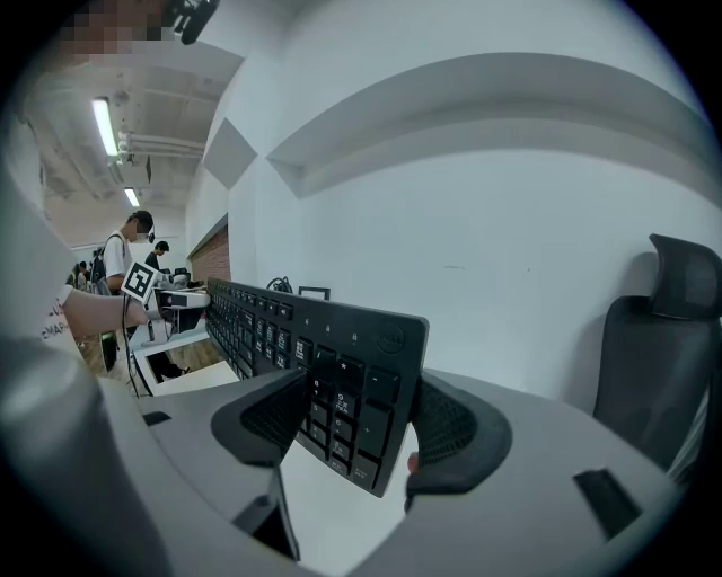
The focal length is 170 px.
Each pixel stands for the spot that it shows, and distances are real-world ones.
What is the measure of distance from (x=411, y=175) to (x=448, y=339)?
1.484 feet

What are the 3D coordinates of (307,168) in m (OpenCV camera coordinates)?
(-0.222, -0.481, 0.611)

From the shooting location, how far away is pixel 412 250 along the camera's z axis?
43.8 centimetres

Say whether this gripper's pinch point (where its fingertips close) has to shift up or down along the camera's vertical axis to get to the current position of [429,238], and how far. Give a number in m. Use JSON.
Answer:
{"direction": "up", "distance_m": 0.170}

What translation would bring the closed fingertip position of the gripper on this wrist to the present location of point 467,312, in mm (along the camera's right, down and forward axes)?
(269, 17, 270)

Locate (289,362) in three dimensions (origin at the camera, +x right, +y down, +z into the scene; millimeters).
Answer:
(-53, 58, 114)

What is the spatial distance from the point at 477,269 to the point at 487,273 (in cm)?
2.5

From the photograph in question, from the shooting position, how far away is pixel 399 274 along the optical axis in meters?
0.466

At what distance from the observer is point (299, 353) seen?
11.1cm

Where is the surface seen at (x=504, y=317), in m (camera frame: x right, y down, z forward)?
(0.337, 0.078, 0.326)

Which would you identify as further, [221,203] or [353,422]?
[221,203]

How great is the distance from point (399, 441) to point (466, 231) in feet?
1.374

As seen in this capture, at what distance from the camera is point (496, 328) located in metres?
0.338

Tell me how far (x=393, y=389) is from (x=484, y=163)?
1.611 ft

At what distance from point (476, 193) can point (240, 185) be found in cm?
87.7

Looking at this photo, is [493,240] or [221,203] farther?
[221,203]

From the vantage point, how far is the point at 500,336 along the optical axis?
0.334 m

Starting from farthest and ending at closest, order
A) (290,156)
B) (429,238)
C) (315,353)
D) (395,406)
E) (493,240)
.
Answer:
(290,156) > (429,238) > (493,240) > (315,353) > (395,406)

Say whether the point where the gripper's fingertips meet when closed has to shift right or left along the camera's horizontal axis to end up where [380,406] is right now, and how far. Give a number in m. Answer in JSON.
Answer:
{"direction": "right", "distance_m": 0.019}

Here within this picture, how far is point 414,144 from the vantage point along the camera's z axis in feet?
1.253

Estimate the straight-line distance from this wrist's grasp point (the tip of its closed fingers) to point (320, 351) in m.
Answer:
0.021

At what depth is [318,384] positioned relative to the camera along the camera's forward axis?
10.5 centimetres

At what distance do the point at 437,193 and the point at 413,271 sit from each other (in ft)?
0.692

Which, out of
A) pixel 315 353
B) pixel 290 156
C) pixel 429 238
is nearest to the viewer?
pixel 315 353

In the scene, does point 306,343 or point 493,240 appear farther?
point 493,240

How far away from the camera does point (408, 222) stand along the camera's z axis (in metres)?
0.432

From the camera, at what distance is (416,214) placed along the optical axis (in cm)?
41.7
